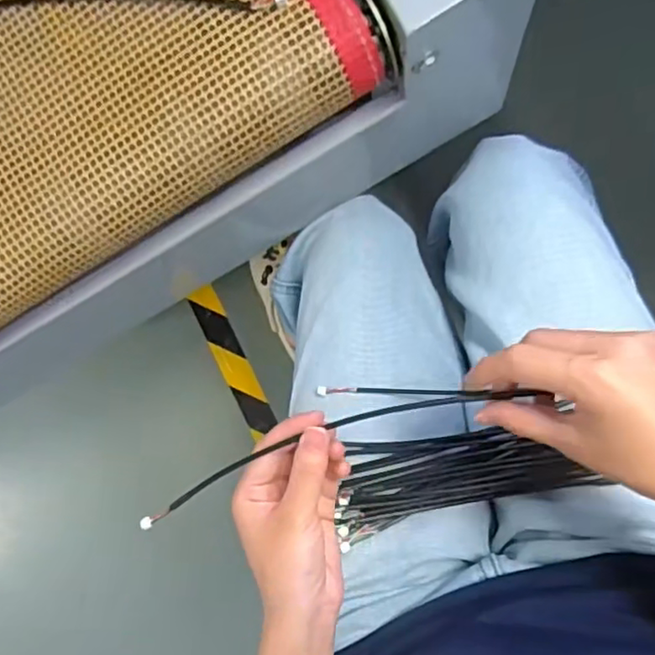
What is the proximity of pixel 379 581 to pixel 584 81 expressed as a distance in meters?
0.908

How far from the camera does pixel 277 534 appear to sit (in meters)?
0.334

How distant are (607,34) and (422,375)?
2.580 feet

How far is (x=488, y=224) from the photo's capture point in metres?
0.493

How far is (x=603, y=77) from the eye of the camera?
1032 mm

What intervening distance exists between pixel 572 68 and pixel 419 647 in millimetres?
959

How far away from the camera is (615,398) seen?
27.1 centimetres

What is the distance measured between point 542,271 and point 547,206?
0.050 meters

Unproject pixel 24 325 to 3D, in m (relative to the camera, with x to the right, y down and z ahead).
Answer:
(-0.214, 0.002, 0.461)

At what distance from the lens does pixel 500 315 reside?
18.50 inches

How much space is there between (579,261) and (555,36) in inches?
28.44

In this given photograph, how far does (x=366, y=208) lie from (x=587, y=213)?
17.0cm

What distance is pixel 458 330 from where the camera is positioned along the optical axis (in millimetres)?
540

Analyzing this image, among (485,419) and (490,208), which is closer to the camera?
(485,419)

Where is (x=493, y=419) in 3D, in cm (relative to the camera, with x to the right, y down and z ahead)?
(8.6, 4.9, 32.5)

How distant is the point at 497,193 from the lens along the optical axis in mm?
496

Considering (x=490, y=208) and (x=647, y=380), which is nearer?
(x=647, y=380)

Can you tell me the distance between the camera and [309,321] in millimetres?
510

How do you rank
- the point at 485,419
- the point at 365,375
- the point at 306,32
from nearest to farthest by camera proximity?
the point at 485,419 → the point at 306,32 → the point at 365,375

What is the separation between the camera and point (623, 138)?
3.339ft

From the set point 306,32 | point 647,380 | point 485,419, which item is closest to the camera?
point 647,380

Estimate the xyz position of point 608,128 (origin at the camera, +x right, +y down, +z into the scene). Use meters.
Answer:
(0.426, -0.289, 1.030)

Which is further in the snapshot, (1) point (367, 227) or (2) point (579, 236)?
(1) point (367, 227)
